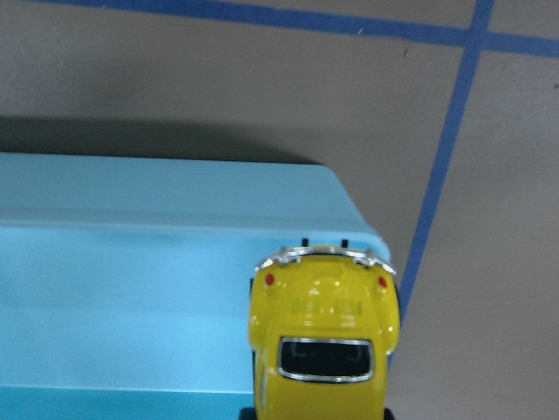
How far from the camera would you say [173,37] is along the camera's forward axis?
227 mm

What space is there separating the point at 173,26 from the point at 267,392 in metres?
0.195

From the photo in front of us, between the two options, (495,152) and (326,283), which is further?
(495,152)

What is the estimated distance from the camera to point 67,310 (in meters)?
0.304

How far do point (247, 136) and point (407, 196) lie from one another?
115 mm

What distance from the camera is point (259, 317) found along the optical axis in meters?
0.143

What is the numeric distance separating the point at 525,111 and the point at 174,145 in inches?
8.64

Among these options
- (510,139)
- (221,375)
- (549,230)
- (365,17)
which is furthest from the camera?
(221,375)

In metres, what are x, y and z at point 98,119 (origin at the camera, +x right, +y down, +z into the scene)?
(-0.112, -0.055, 0.248)

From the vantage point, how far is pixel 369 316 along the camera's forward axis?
138mm

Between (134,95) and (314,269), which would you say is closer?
(314,269)

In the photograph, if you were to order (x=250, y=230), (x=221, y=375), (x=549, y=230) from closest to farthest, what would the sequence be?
(x=250, y=230), (x=549, y=230), (x=221, y=375)

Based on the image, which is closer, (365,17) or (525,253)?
(365,17)

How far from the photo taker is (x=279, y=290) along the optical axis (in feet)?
0.469

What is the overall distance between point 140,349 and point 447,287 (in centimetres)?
24.7

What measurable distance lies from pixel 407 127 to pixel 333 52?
0.066 m

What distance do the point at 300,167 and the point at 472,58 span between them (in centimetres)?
11.9

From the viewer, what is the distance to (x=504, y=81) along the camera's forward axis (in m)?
0.240

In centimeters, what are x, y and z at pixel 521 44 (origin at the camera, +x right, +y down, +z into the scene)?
(13.9, -9.4, 23.0)

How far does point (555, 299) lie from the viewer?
1.038ft

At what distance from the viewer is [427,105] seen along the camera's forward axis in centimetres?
24.6

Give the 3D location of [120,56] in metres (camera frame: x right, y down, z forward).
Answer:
(-0.092, -0.088, 0.232)

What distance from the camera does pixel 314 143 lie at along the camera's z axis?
257 millimetres
